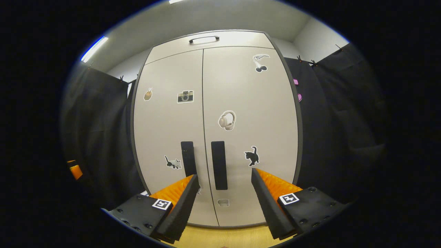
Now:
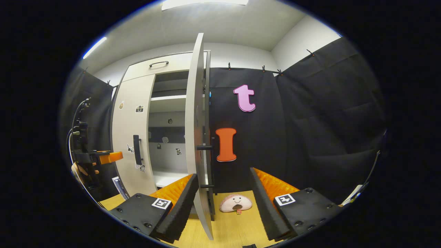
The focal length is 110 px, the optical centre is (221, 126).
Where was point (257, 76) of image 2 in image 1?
[297, 65]
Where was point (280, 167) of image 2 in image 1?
[322, 156]
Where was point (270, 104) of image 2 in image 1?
[313, 95]
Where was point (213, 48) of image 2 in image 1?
hidden
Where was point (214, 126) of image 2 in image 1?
hidden
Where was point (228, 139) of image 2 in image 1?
hidden
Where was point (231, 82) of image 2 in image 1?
hidden
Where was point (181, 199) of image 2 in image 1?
on the gripper
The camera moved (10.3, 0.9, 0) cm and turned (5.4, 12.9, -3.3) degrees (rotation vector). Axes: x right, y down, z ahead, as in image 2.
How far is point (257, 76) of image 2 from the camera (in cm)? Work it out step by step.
Match in image 1: (297, 65)
Lens distortion: too large to triangulate
Depth by eye ≈ 40.9 cm
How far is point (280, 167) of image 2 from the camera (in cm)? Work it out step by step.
Match in image 1: (322, 156)
Lens distortion: too large to triangulate
Depth by eye ≈ 36.0 cm
